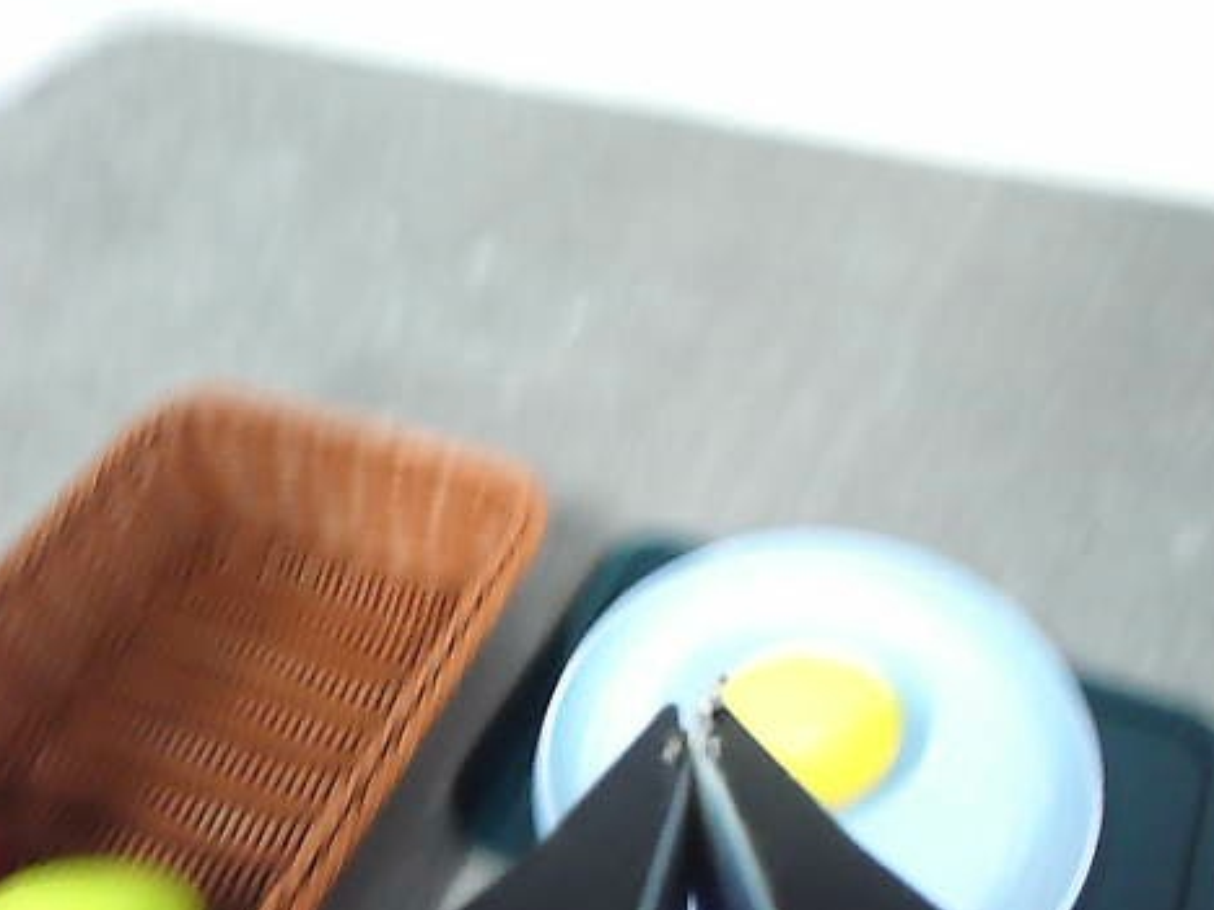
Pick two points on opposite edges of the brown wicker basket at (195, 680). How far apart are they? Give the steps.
True size ~ 19.3 cm
Opposite edges: (62, 851), (325, 413)
Size in pixels = sqrt((325 - 62)**2 + (851 - 413)**2) = 511 px
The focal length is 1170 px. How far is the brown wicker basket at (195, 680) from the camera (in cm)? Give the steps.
Depth = focal length * true size / size in pixels = 1170 * 19.3 / 511 = 44.2 cm
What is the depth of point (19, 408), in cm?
61.2
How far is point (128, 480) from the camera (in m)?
0.486
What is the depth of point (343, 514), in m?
0.509
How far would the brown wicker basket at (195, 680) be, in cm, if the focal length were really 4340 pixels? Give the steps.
Depth = focal length * true size / size in pixels = 4340 * 19.3 / 511 = 163.9 cm
